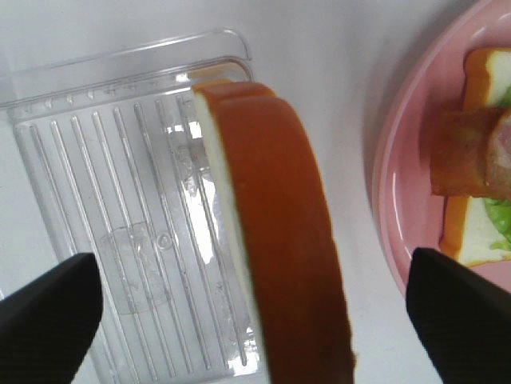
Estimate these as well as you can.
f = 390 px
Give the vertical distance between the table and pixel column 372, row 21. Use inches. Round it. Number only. 0
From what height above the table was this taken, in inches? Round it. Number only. 8
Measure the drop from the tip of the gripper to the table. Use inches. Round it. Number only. 4
